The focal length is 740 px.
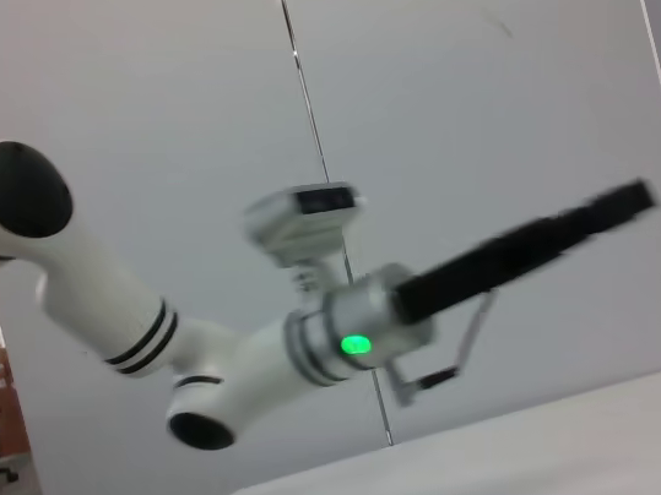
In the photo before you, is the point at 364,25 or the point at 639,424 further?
the point at 364,25

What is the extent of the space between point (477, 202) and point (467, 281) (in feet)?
1.367

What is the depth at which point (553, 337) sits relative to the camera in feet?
2.781

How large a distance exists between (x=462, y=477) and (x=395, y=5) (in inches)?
19.87

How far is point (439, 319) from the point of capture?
84.1 cm

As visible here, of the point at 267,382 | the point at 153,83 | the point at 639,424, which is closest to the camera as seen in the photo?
the point at 267,382

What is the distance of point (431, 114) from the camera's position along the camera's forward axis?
0.835 metres

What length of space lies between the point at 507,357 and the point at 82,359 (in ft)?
1.550

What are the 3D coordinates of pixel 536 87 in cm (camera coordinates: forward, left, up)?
(84.2, -23.2, 18.0)

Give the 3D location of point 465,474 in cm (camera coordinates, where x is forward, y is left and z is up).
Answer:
(68.2, -12.4, -20.9)

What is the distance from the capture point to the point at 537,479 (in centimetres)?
62.9

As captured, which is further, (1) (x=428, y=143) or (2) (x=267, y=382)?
(1) (x=428, y=143)

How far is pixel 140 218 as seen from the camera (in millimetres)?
814

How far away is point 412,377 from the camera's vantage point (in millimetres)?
840

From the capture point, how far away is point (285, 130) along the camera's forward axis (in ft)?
2.708

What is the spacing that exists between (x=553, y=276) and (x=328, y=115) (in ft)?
1.029

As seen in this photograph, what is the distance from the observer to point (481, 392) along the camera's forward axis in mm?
843

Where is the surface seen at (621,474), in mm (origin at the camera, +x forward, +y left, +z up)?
(598, -233, -182)

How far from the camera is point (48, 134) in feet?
2.635

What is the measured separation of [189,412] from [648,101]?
634 millimetres

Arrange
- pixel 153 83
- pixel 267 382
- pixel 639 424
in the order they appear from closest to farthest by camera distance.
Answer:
pixel 267 382
pixel 639 424
pixel 153 83

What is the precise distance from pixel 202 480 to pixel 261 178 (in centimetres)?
34.3

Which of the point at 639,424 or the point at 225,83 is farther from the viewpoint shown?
the point at 225,83
